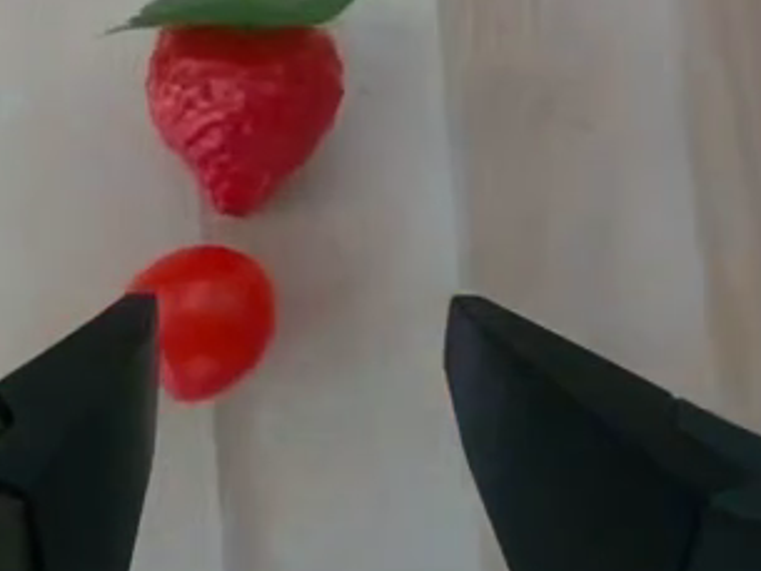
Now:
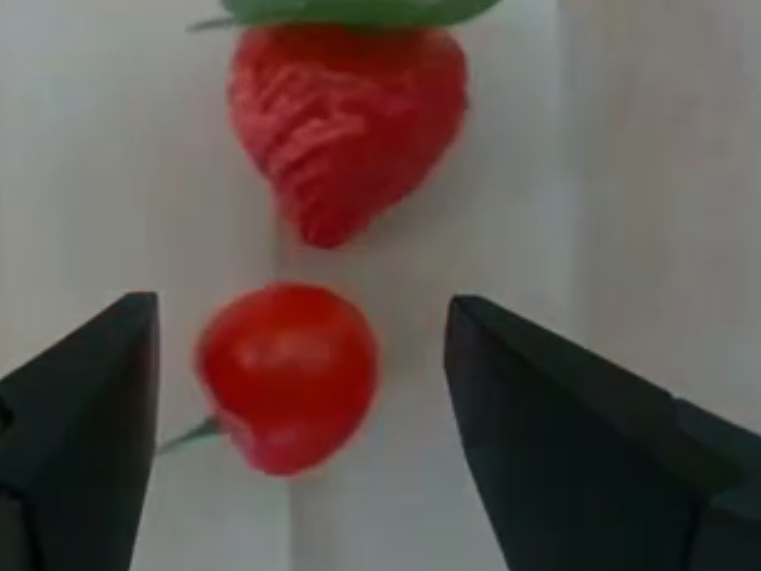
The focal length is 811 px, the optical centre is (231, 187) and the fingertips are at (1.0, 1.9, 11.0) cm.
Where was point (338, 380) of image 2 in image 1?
[242, 321]
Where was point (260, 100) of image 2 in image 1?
[162, 89]
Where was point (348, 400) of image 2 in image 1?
[252, 337]
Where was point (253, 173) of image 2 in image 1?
[166, 150]
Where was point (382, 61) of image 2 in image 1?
[263, 54]
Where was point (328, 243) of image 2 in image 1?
[232, 209]
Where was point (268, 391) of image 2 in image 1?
[182, 331]
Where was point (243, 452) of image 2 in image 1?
[163, 383]
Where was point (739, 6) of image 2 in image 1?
[595, 5]
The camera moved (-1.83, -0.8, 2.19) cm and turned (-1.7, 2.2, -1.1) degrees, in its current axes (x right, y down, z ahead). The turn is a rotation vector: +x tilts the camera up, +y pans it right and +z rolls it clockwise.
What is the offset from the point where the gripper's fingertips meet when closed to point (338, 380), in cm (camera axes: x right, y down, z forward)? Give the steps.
Match in image 1: (242, 321)
Lens distortion: small
Without the rotation = (242, 321) rotated by (1.7, -2.2, 1.1) degrees = (209, 296)
Disparity in x = 209 − 338 = -129 px
Pixels from centre = 209 − 231 = -22 px
Depth = (focal length × move right − pixels from centre × move ahead) / disparity = (811 × (-1.83) − (-22) × 2.19) / (-129) = (-1484.13 − (-48.18)) / (-129) = -1435.95 / (-129) = 11.1 cm
Right of the camera = (x − centre x) × depth / focal length = (338 − 231) × 11.1 / 811 = 1.5 cm
Down from the camera = (y − centre y) × depth / focal length = (380 − 187) × 11.1 / 811 = 2.6 cm
From the fingertips = (right, down, depth) − fingertips = (1.5, 2.6, 11.1) − (1.0, 1.9, 11.0) = (0.5, 0.7, 0.1) cm
Between the fingers? yes
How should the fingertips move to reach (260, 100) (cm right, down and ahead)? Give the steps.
Match in image 1: (162, 89)
Lens distortion: small
Without the rotation = (162, 89) rotated by (1.7, -2.2, 1.1) degrees = (132, 62)
Disparity in x = 132 − 260 = -128 px
Pixels from centre = 132 − 231 = -99 px
Depth = (focal length × move right − pixels from centre × move ahead) / disparity = (811 × (-1.83) − (-99) × 2.19) / (-128) = (-1484.13 − (-216.81)) / (-128) = -1267.32 / (-128) = 9.9 cm
Right of the camera = (x − centre x) × depth / focal length = (260 − 231) × 9.9 / 811 = 0.4 cm
Down from the camera = (y − centre y) × depth / focal length = (100 − 187) × 9.9 / 811 = -1.1 cm
From the fingertips = (right, down, depth) − fingertips = (0.4, -1.1, 9.9) − (1.0, 1.9, 11.0) = (-0.6, -3.0, -1.1) cm
Between the fingers? no
